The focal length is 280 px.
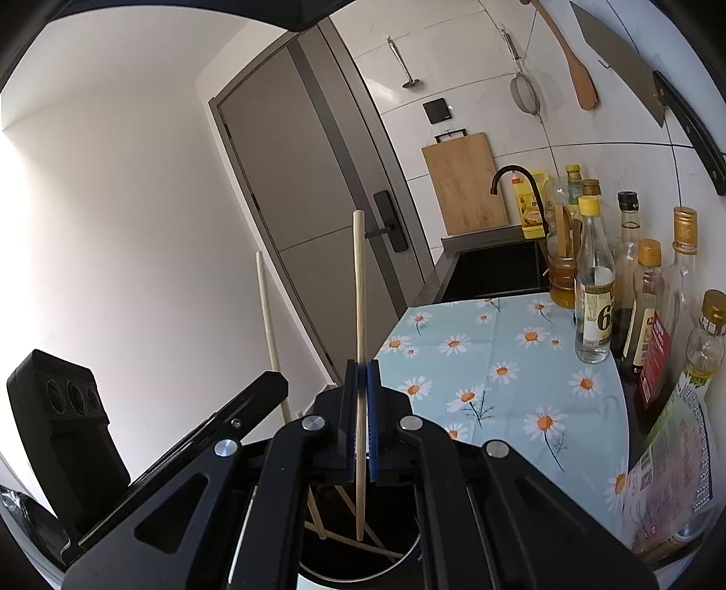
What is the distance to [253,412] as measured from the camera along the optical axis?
0.130m

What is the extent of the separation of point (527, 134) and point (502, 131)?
0.098 meters

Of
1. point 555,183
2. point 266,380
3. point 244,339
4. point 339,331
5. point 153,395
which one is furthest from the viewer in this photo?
point 339,331

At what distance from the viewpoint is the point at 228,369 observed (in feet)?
4.428

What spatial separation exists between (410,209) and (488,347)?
0.799 metres

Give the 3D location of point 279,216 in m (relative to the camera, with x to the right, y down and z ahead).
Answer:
(-0.449, -0.472, 1.461)

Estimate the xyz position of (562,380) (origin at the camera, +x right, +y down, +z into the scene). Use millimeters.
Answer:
(306, 120, 327)

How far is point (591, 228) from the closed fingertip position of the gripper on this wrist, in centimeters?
36.1

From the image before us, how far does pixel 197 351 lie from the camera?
3.991 ft

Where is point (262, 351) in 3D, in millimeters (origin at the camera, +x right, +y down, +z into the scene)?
(-574, 298, 1558)

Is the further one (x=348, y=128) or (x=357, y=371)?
(x=348, y=128)

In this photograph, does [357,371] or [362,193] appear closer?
[357,371]

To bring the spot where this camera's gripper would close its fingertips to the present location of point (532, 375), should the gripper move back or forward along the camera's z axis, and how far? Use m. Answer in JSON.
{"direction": "forward", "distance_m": 0.238}

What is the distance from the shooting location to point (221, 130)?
1293 mm

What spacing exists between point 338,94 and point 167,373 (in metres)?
1.499

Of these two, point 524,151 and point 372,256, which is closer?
point 524,151

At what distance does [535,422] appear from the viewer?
293 mm

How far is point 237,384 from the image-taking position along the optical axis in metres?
1.379

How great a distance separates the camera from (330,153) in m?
1.150

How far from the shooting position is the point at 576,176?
43.2 cm

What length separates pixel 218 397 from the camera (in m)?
1.272

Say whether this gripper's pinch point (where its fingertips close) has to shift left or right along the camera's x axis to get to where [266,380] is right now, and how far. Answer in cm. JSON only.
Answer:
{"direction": "left", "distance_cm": 5.4}

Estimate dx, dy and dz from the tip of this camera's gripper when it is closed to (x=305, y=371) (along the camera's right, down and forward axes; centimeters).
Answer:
(-37.0, 44.1, 169.2)

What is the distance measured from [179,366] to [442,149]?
1.497 meters

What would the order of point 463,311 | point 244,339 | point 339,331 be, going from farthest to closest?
point 339,331 > point 244,339 > point 463,311

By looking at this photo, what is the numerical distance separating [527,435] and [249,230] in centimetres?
166.4

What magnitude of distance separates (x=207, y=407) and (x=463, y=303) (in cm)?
130.0
